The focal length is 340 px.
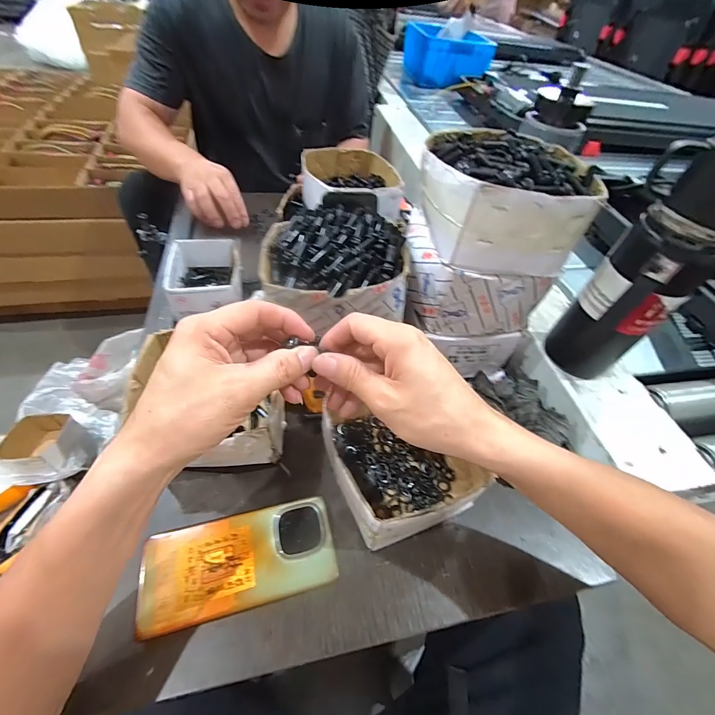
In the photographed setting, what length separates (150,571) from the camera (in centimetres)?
29.2

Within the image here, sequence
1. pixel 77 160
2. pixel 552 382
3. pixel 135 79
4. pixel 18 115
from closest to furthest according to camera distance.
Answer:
1. pixel 552 382
2. pixel 135 79
3. pixel 77 160
4. pixel 18 115

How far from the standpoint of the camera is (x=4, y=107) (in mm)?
1191

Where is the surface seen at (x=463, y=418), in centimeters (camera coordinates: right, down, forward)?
(6.7, 3.8, 21.6)

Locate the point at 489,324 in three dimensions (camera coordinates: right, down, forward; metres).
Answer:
(0.148, -0.036, 0.380)

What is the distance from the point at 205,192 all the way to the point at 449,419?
23.87 inches

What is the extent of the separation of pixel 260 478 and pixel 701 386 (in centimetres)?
52.4

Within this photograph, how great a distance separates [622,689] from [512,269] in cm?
107.0

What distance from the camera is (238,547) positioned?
30.8cm

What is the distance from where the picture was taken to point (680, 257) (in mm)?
270

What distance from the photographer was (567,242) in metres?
0.316

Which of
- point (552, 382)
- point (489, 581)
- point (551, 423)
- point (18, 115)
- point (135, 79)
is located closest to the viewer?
point (489, 581)

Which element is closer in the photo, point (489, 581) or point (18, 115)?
point (489, 581)

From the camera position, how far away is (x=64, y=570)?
0.182 m

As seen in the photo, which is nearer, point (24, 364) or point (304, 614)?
point (304, 614)

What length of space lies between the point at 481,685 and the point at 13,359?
64.98 inches

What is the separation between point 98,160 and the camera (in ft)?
3.494

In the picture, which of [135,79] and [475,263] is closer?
[475,263]

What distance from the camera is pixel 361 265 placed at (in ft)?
1.107

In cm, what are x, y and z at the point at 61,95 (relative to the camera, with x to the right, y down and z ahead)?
(-115.5, -102.3, 132.9)

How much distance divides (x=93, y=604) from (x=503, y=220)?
399mm

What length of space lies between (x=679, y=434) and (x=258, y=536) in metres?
0.451

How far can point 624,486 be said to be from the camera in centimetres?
21.5
